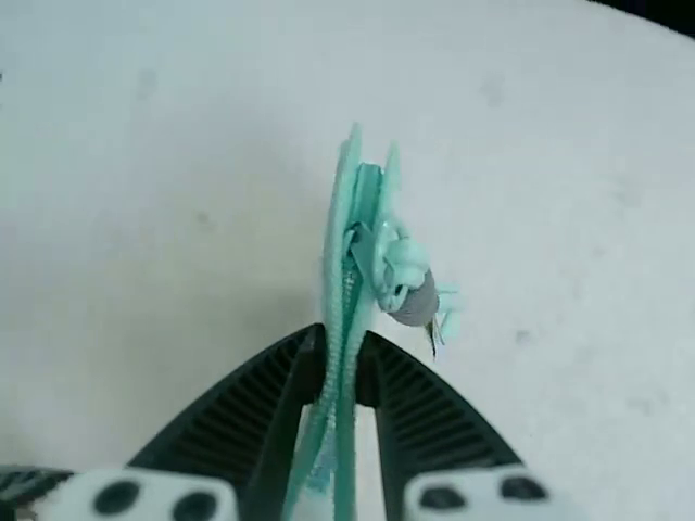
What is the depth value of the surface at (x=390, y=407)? The surface at (x=390, y=407) is at a depth of 10.2cm.
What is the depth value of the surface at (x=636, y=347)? The surface at (x=636, y=347) is at a depth of 30.1cm.
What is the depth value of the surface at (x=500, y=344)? The surface at (x=500, y=344) is at a depth of 30.8cm.
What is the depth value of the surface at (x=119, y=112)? The surface at (x=119, y=112) is at a depth of 36.4cm.
